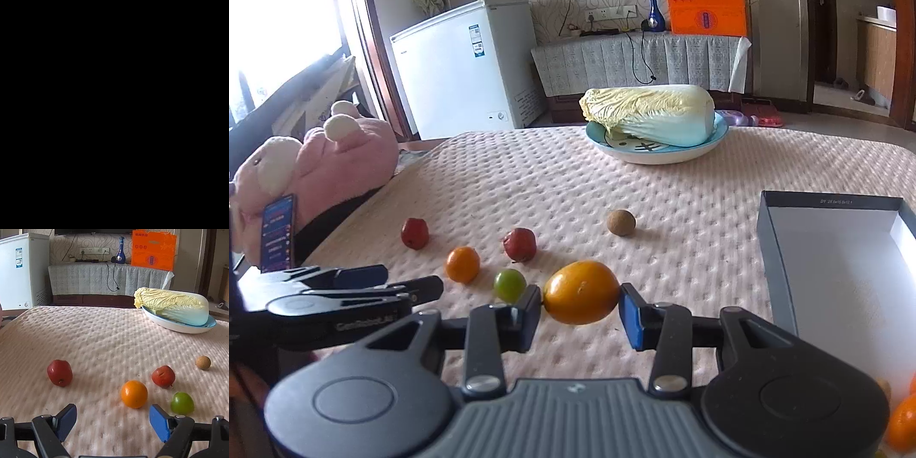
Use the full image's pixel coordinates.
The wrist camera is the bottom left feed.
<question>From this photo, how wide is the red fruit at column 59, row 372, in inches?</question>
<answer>Around 1.3in</answer>
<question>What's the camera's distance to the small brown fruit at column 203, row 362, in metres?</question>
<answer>Around 0.267m</answer>
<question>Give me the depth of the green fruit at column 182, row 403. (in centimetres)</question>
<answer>Around 19.0cm</answer>
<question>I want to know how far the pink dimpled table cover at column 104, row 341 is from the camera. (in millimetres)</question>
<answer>Around 332mm</answer>
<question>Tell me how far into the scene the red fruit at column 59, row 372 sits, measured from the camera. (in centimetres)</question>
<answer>Around 21.6cm</answer>
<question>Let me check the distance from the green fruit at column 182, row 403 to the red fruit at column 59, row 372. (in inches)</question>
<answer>Around 6.0in</answer>
